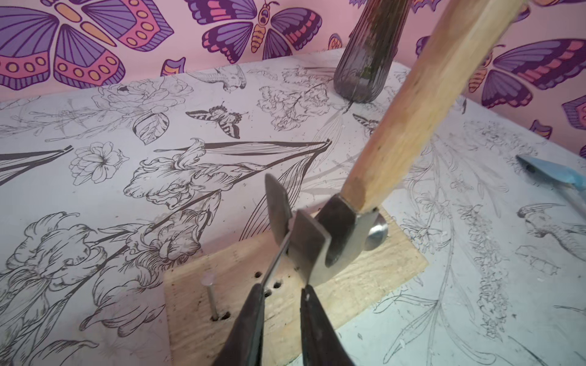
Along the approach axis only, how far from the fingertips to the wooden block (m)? roughly 0.059 m
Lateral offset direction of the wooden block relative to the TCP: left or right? right
